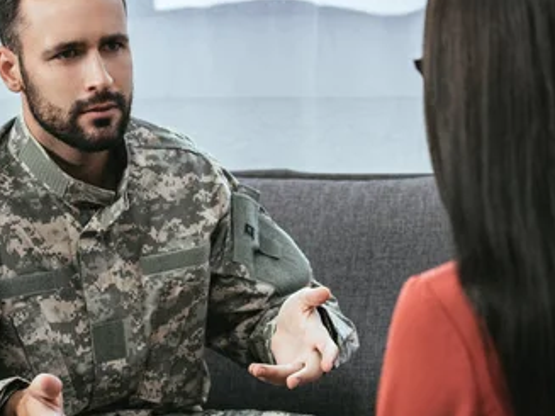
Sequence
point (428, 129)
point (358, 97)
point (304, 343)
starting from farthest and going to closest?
point (358, 97) > point (304, 343) > point (428, 129)

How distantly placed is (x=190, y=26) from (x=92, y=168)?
82 centimetres

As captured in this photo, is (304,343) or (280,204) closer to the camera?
(304,343)

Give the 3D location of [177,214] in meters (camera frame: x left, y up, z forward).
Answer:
(0.16, -0.01, 2.34)

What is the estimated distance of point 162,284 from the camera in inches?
90.4

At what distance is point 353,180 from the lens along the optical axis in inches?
107

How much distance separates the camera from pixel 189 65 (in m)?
3.07

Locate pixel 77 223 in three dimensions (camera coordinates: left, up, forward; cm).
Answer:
(31, -2, 226)

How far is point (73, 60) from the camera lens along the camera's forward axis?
221 centimetres

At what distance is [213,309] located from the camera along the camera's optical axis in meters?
2.39

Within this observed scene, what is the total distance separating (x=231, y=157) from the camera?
308 centimetres

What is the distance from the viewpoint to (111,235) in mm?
2286

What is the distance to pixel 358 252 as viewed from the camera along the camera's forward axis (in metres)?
2.60

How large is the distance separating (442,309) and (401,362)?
0.05m

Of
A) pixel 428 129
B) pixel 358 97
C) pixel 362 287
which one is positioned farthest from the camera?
pixel 358 97

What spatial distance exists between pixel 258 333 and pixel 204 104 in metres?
0.89

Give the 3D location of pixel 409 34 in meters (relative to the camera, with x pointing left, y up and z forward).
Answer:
(-0.27, 0.35, 3.01)

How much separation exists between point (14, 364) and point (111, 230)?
0.25 metres

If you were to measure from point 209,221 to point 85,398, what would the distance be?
341mm

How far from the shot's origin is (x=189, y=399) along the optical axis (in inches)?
92.9

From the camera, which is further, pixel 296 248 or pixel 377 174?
pixel 377 174

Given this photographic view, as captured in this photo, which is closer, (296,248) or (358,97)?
(296,248)

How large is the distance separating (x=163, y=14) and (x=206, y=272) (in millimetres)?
897
